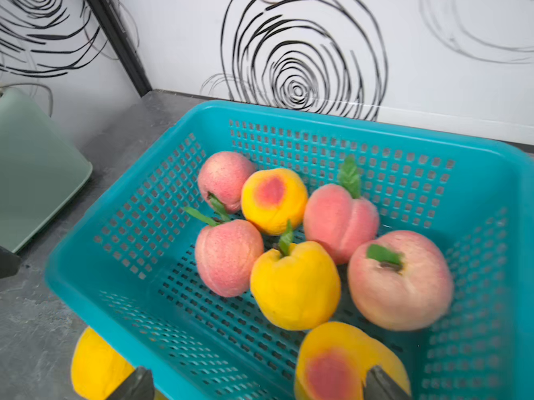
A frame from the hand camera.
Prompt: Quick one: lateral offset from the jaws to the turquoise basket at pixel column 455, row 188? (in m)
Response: 0.178 m to the right

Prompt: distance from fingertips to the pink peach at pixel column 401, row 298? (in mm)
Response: Roughly 151 mm

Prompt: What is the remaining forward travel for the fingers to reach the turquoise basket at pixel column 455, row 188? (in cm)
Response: Roughly 16.2 cm

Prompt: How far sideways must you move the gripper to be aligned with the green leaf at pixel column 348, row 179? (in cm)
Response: 8.5 cm to the right

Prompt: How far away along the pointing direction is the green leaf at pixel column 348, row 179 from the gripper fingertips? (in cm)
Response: Roughly 18.1 cm

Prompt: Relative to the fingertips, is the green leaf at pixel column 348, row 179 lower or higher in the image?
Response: Higher

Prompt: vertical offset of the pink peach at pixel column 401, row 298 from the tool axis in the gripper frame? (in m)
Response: 0.064 m down

